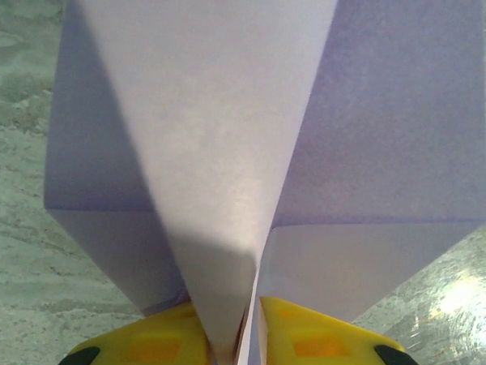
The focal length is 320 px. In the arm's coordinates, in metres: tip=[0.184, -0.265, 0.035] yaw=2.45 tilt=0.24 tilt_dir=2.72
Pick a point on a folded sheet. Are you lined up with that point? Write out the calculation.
Folded sheet: at (211, 162)
Where the gripper would land: (220, 271)
Error right in the image ≈ -0.004 m
Error up in the image ≈ 0.042 m
Image right, in the arm's axes = (cos(yaw), sin(yaw)) = (cos(2.45), sin(2.45)) = (-0.770, 0.638)
Image up, in the arm's axes = (-sin(yaw), cos(yaw)) = (-0.638, -0.770)
Move = error right × image right + error up × image up = -0.004 × (-0.770, 0.638) + 0.042 × (-0.638, -0.770) = (-0.024, -0.035) m
New position = tip + move = (0.184, -0.265) + (-0.024, -0.035) = (0.160, -0.300) m
Distance to move = √((-0.024)² + (-0.035)²) = 0.042 m
Lined up (within 0.02 m)? 0.042 ≥ 0.02, so no
